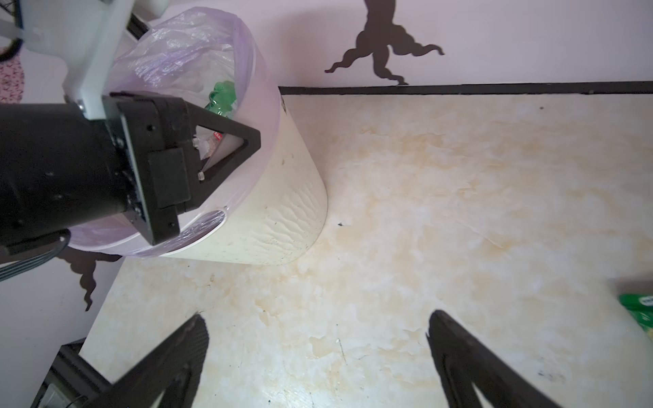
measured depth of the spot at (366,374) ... 0.342 m.
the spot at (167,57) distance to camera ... 0.294 m.
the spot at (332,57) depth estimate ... 0.527 m.
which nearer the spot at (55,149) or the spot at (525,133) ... The spot at (55,149).
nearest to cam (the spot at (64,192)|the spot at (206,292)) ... The spot at (64,192).
